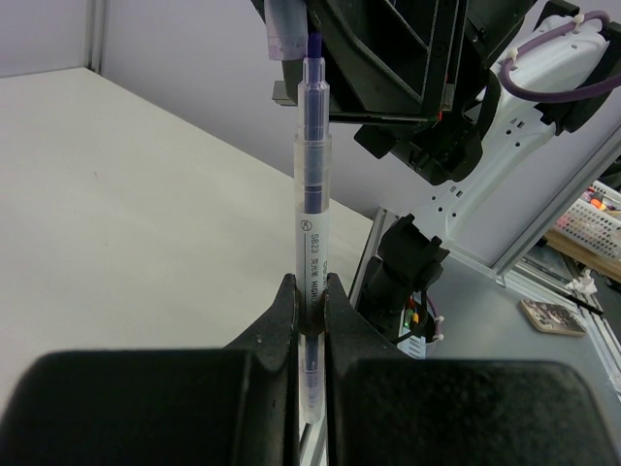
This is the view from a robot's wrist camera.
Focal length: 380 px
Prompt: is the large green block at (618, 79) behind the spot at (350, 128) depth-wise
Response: not in frame

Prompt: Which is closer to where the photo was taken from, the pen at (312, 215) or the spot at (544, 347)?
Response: the pen at (312, 215)

